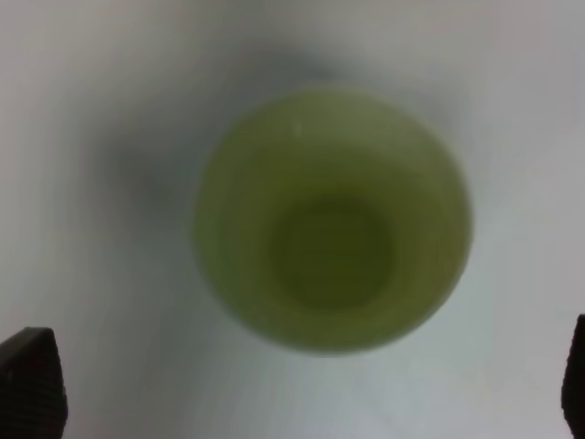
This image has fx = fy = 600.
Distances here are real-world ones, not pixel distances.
range the spot at pixel <116, 295> to the spot at pixel <469, 388>	158 mm
measured depth of the spot at pixel <2, 390>	96 mm
depth to the spot at pixel <437, 175>	270 mm
more remote of the spot at pixel <110, 64> and the spot at pixel <401, 423>	the spot at pixel <110, 64>
viewer distance to the spot at pixel <89, 169>	285 mm
